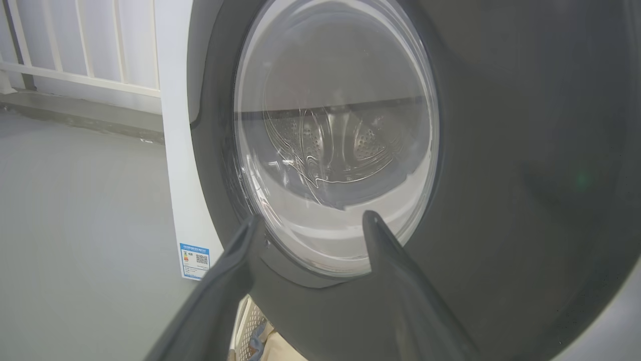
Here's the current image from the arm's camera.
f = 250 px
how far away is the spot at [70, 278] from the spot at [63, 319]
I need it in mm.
roughly 117 millimetres
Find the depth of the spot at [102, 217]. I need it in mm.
roughly 742 millimetres
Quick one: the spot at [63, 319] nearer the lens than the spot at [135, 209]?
yes
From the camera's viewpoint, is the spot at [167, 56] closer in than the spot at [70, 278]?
yes
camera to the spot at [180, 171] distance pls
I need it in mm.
roughly 457 millimetres
